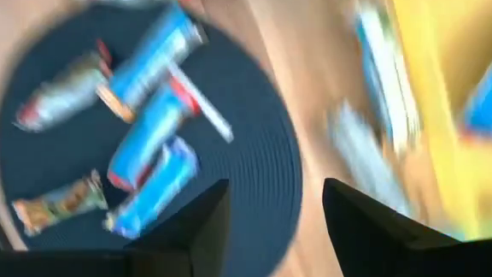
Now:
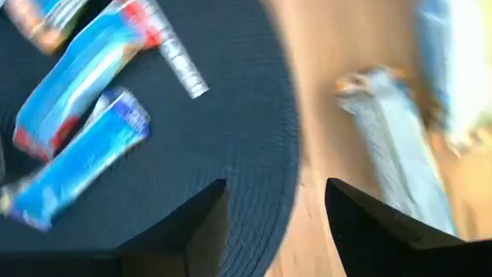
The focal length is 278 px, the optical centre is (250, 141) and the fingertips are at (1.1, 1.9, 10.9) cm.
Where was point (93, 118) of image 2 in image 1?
[161, 161]
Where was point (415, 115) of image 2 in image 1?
[370, 134]
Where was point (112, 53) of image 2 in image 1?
[169, 118]
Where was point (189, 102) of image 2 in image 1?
[225, 144]
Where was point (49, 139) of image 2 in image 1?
[134, 178]
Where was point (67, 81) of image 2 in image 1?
[142, 140]
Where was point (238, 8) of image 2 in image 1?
[247, 74]
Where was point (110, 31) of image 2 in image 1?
[166, 104]
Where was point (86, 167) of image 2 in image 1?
[160, 194]
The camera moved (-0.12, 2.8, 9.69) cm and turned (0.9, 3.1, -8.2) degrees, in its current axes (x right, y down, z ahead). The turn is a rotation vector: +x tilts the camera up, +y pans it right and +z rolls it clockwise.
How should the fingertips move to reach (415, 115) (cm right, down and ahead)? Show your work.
Match in image 1: (370, 134)
Lens distortion: small
Without the rotation = (370, 134) rotated by (-0.9, -3.1, 8.2) degrees = (352, 154)
Shift in x = 352 - 415 = -63 px
Pixels from centre = 352 - 250 = 102 px
Depth = (focal length * move right - pixels from centre * move ahead) / shift = (278 * (-0.12) - 102 * 9.69) / (-63) = (-33.36 - 988.38) / (-63) = -1021.74 / (-63) = 16.2 cm
Right of the camera = (x - centre x) * depth / focal length = (415 - 250) * 16.2 / 278 = 9.6 cm
Down from the camera = (y - centre y) * depth / focal length = (115 - 141) * 16.2 / 278 = -1.5 cm
From the fingertips = (right, down, depth) - fingertips = (9.6, -1.5, 16.2) - (1.1, 1.9, 10.9) = (8.5, -3.4, 5.3) cm
Is that point where the fingertips would close? no
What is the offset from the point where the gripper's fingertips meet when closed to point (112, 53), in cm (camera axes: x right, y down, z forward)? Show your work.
Match in image 1: (169, 118)
Lens distortion: small
Without the rotation = (169, 118) rotated by (-0.9, -3.1, 8.2) degrees = (156, 109)
Shift in y = 109 - 53 = 56 px
Pixels from centre = 109 - 141 = -32 px
Depth = (focal length * move down - pixels from centre * move ahead) / shift = (278 * 2.8 - (-32) * 9.69) / 56 = (778.4 - (-310.08)) / 56 = 1088.48 / 56 = 19.4 cm
Right of the camera = (x - centre x) * depth / focal length = (112 - 250) * 19.4 / 278 = -9.6 cm
Down from the camera = (y - centre y) * depth / focal length = (53 - 141) * 19.4 / 278 = -6.1 cm
From the fingertips = (right, down, depth) - fingertips = (-9.6, -6.1, 19.4) - (1.1, 1.9, 10.9) = (-10.7, -8.0, 8.5) cm
Is that point where the fingertips would close? no
